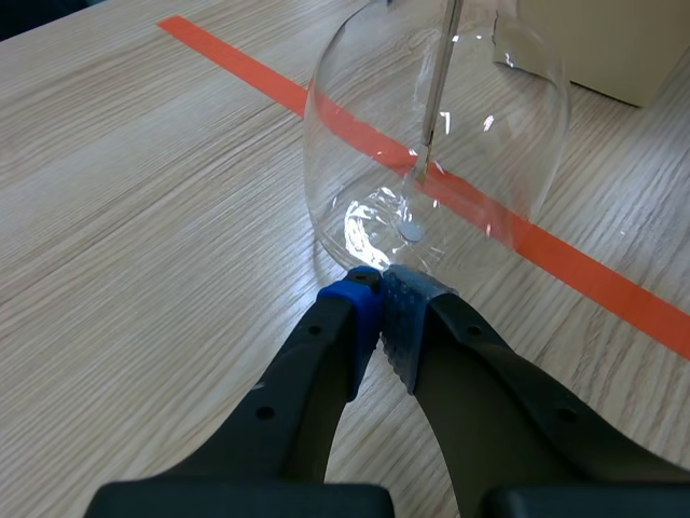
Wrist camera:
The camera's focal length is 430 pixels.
(1) Does pixel x=458, y=444 or pixel x=198, y=280 sit farther from the camera?
[1] pixel x=458, y=444 [2] pixel x=198, y=280
Solution: [2]
(2) Okay, pixel x=37, y=425 versus pixel x=326, y=436: which one's closer to the camera?
[1] pixel x=37, y=425 [2] pixel x=326, y=436
Solution: [2]
(3) is pixel x=390, y=317 further away than 8 centimeters from cam
[1] No [2] Yes
Solution: [2]
